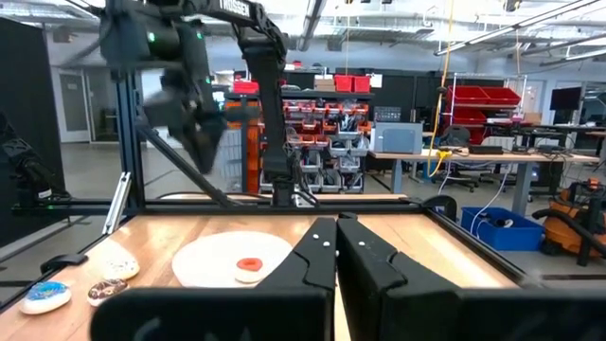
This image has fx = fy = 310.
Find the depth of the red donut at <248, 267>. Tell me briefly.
I'd estimate 0.47 meters.
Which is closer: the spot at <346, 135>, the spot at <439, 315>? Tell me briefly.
The spot at <439, 315> is the nearer one.
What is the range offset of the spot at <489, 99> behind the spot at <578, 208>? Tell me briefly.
That's about 0.87 meters.
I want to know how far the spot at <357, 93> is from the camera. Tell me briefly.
Approximately 2.45 meters.
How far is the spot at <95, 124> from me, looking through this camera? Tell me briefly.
The spot at <95, 124> sits about 4.67 meters away.
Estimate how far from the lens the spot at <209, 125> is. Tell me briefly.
Estimated at 0.42 meters.
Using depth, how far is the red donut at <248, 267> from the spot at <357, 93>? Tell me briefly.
2.18 meters or so.
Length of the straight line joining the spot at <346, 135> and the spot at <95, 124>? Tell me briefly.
Best guess: 4.22 meters.
